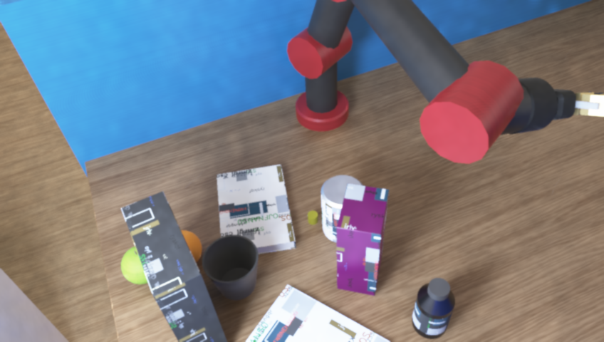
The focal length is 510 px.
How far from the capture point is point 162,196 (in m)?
0.720

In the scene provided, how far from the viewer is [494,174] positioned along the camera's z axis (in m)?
1.009

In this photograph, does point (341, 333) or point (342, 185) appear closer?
point (341, 333)

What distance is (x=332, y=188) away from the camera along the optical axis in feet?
2.836

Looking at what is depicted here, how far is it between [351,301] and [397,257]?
0.117 m

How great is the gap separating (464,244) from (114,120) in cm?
73.4

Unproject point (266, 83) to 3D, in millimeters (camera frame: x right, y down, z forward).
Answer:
(-81, -197, 1152)

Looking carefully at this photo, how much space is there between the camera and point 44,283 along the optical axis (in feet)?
5.845

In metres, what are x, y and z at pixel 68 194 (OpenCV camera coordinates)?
(-0.945, 0.094, 2.059)

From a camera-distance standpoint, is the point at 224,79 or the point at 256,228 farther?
the point at 224,79

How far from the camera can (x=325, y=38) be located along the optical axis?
95.7cm

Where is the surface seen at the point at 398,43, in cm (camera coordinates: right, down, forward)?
(13.3, -17.6, 70.1)

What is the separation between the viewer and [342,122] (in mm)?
1119

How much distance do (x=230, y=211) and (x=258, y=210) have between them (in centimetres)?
5.2

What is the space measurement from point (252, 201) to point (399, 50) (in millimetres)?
417

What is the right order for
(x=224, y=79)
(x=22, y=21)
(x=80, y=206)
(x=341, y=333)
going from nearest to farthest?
(x=341, y=333)
(x=22, y=21)
(x=224, y=79)
(x=80, y=206)

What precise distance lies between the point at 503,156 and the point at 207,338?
681mm

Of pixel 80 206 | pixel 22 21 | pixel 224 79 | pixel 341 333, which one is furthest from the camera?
pixel 80 206

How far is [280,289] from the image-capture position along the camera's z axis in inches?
34.03

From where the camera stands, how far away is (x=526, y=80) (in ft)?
2.174

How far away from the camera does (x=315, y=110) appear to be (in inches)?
43.50

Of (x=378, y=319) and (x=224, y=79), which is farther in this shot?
(x=224, y=79)

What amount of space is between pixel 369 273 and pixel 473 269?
0.199m
